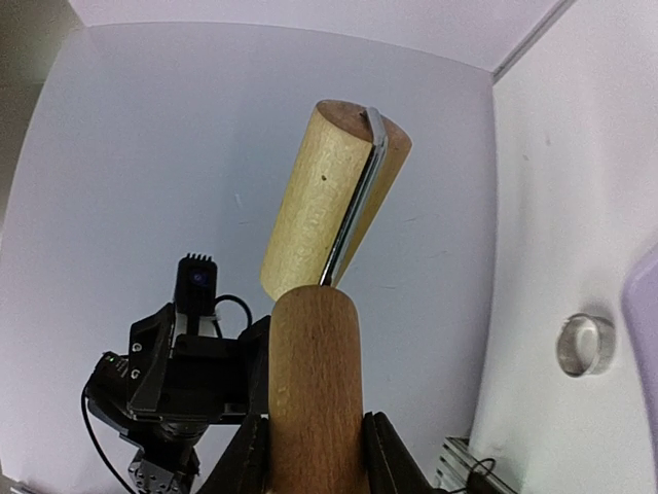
(1) Depth to the spot at [111, 136], please. Report lengths in meters.
Solution: 0.562
(2) Please report the distance between the lens and the spot at [599, 148]. Report lengths in meters.
Solution: 0.331
(3) From the camera's point of view, is the spot at [124, 315] or the spot at [365, 66] farther away?
Solution: spot at [365, 66]
(4) How much distance separates the camera from the spot at [152, 365]? Report lengths in meters.
Solution: 0.200
